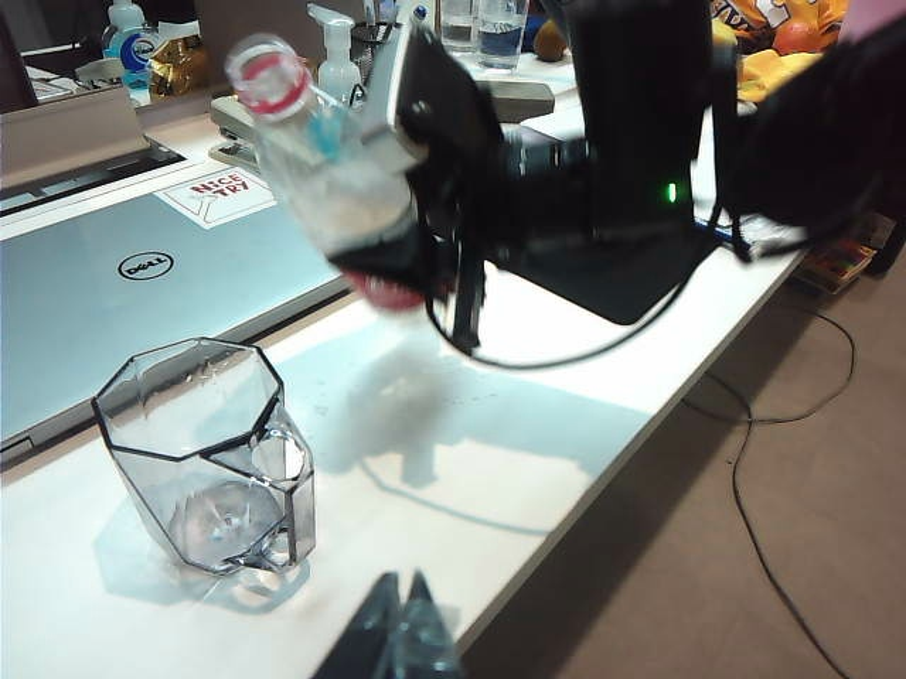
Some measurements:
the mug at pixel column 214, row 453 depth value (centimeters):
26.8
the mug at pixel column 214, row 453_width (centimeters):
7.7
